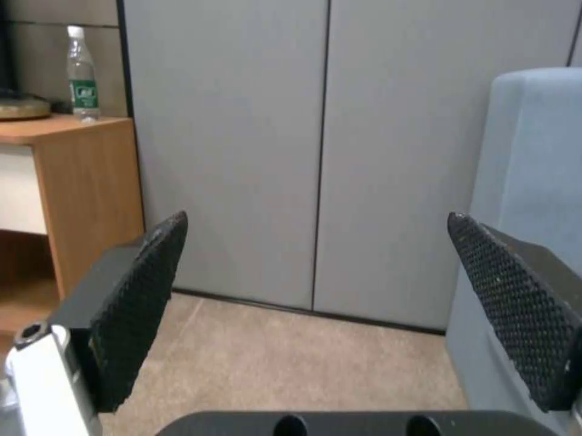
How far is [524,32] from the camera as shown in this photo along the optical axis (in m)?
0.638

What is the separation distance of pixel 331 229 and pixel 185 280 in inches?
20.41

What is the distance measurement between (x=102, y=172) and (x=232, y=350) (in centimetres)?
48.5

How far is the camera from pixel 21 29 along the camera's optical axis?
2.743 feet

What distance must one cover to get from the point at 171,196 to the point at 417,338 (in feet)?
2.699

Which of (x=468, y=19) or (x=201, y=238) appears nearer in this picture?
(x=468, y=19)

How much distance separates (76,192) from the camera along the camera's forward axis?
67.7cm

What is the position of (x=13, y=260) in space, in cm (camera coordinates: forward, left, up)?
(94.4, 88.5, -10.1)

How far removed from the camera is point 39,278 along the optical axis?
93.0cm

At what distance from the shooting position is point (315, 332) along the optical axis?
2.948 feet

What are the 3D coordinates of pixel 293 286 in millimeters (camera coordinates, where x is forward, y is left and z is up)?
(958, -7, -165)

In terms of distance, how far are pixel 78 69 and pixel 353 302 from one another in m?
0.886

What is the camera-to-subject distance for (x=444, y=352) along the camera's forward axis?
0.848 meters

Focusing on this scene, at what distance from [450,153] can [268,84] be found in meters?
0.482

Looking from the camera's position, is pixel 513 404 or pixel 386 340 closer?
pixel 513 404

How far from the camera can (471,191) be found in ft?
2.501

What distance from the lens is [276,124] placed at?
80.6cm

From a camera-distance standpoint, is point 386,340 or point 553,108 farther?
point 386,340

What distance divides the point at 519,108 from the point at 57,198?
962 mm

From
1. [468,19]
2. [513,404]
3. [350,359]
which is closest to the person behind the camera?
[513,404]

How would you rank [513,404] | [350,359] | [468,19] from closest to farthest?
[513,404], [468,19], [350,359]

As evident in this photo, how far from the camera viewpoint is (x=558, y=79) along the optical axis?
21.44 inches

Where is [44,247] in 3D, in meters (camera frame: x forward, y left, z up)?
(1.045, 0.872, -0.080)
